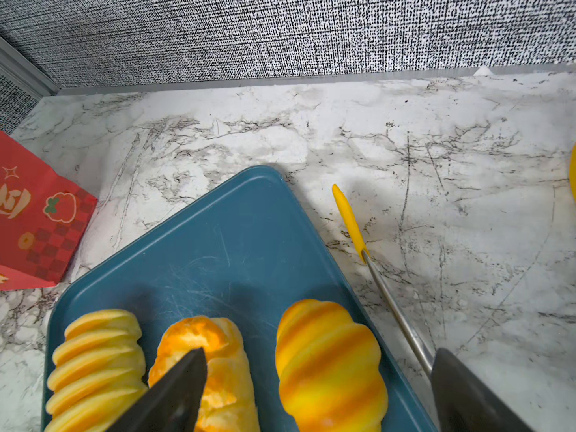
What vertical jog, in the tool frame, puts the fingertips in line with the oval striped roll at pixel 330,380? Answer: down by 2.1 inches
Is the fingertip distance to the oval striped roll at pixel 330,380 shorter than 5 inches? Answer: yes
